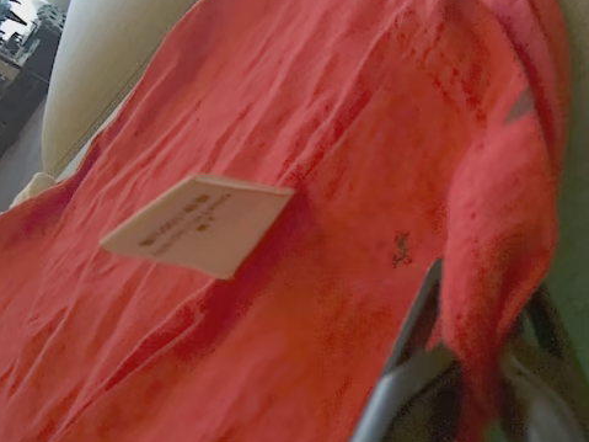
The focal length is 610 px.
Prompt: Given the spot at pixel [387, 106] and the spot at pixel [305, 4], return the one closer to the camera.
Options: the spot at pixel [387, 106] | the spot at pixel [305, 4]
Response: the spot at pixel [387, 106]

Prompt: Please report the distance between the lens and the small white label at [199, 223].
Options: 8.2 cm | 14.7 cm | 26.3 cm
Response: 14.7 cm

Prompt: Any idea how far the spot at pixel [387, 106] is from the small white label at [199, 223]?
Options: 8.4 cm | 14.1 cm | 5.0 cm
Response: 5.0 cm

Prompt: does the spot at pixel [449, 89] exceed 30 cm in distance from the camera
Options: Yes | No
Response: No

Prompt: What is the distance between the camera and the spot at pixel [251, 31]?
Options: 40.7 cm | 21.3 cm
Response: 21.3 cm

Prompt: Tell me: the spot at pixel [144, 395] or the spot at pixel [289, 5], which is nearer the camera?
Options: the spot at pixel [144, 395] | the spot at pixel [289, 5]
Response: the spot at pixel [144, 395]

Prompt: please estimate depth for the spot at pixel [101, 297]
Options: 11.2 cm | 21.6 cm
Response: 21.6 cm

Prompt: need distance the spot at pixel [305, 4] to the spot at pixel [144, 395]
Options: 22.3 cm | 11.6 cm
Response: 11.6 cm

